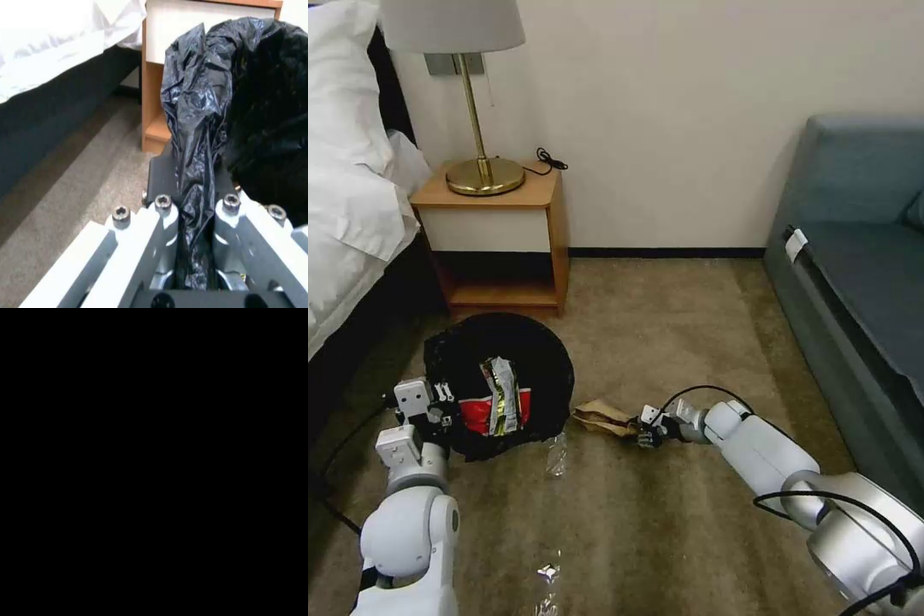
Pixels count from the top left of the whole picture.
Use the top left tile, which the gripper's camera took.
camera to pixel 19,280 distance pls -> 500 millimetres
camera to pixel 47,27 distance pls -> 368 millimetres
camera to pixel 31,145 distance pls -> 444 millimetres
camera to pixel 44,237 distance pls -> 577 millimetres
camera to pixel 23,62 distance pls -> 347 millimetres
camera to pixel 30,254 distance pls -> 542 millimetres
